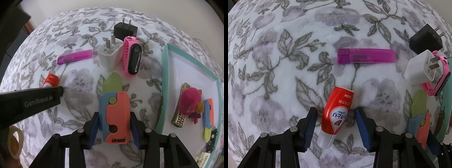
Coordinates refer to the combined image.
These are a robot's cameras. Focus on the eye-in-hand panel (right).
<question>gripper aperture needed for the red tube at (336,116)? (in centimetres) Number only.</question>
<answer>2.4</answer>
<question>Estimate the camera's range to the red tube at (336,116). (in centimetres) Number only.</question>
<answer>10.3</answer>
